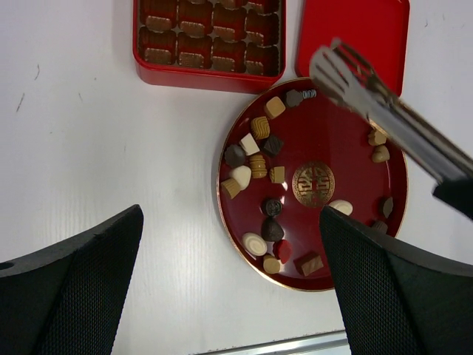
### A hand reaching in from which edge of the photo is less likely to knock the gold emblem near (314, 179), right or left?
Left.

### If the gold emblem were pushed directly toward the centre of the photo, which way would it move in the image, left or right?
Left.

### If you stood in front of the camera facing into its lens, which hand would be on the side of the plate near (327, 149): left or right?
Left.

